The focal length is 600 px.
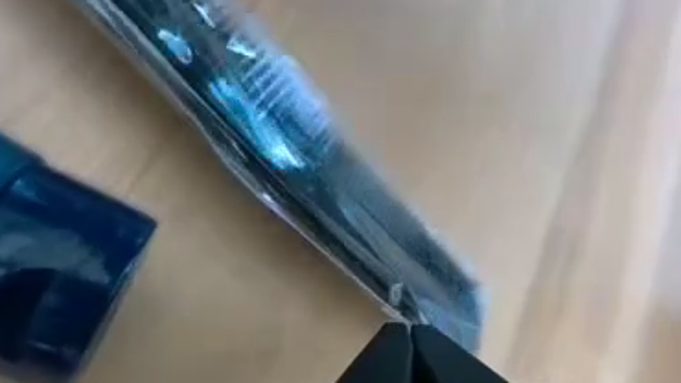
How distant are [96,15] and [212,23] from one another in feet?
0.068

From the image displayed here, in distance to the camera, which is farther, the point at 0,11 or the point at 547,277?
the point at 547,277

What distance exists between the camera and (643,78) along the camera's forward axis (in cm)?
19.7

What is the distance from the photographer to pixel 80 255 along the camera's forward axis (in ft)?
0.266

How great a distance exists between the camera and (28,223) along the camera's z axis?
0.079 metres

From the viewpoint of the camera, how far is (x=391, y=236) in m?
0.126

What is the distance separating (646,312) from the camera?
17.5 centimetres

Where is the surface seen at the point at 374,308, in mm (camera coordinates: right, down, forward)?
(7, 25, 127)

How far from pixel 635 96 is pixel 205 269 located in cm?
15.2

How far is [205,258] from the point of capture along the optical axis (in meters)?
0.111

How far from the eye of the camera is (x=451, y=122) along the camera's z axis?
0.149 meters

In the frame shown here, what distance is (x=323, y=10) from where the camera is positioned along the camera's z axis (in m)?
0.137

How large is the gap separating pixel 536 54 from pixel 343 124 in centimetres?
7.2

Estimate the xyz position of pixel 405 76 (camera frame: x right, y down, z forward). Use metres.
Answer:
(0.016, -0.027, 0.145)

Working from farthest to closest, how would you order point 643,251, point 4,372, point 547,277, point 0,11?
1. point 643,251
2. point 547,277
3. point 0,11
4. point 4,372

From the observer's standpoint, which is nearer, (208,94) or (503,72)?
(208,94)

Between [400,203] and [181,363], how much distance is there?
0.057m

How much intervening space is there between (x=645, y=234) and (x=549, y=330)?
5.4cm

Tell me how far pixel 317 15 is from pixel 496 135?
5.6cm

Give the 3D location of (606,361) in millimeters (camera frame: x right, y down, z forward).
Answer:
(75, 48, 161)

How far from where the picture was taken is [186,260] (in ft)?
0.358

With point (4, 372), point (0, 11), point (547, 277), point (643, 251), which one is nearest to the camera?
point (4, 372)

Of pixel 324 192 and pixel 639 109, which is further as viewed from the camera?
pixel 639 109
